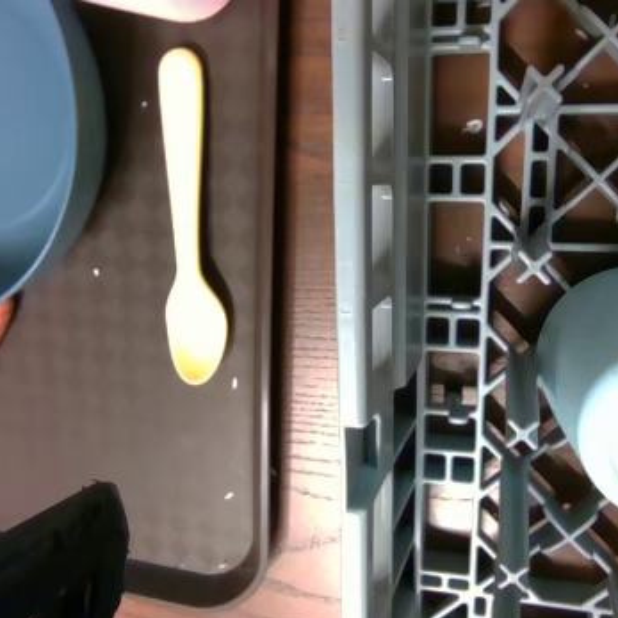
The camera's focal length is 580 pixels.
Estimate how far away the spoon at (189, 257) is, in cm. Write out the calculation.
Actual span ≈ 15.9 cm
Edge pixels: (170, 53), (202, 382)
Span in the image = √((202 - 170)² + (382 - 53)²) = 331 px
Depth = focal length × actual span / span in the image = 580 × 15.9 / 331 = 27.9 cm
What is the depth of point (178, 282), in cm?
28.8
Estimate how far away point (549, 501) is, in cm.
27.1
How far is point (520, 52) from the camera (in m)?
0.240
